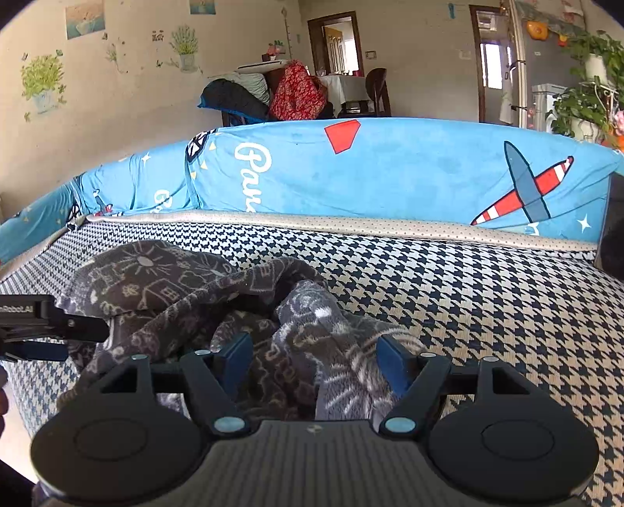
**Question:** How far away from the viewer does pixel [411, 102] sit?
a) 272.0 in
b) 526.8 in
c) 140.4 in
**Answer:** c

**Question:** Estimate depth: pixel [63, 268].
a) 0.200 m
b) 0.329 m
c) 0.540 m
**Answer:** c

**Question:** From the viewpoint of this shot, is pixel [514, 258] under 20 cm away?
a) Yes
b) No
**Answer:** b

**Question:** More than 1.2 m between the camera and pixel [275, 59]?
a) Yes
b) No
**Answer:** a

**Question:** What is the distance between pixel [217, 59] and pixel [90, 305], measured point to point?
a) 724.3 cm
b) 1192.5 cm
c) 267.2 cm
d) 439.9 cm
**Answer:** c

